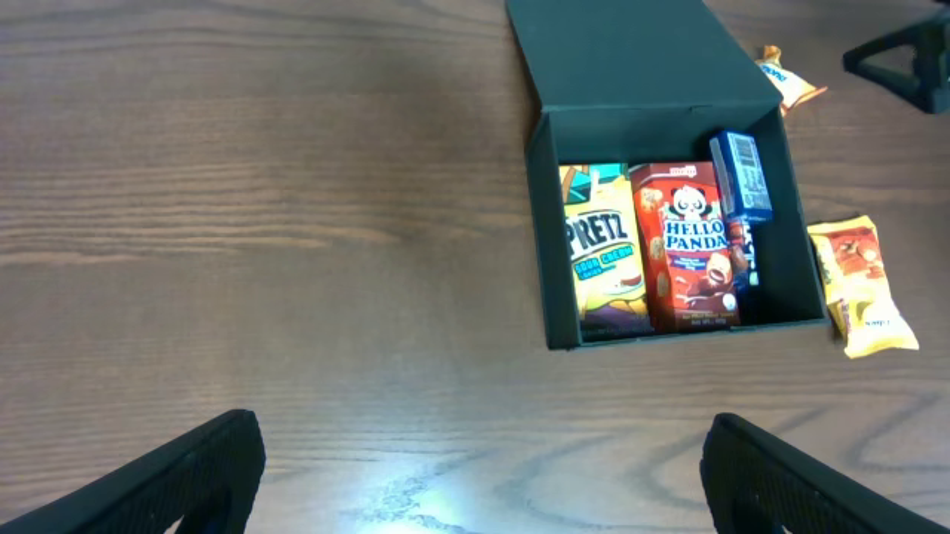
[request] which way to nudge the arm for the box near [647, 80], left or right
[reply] right
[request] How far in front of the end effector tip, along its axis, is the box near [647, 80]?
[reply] 35.3 cm
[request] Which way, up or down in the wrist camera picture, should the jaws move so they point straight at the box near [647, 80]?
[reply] up
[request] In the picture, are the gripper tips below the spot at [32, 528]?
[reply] no
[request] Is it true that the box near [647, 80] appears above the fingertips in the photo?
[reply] yes
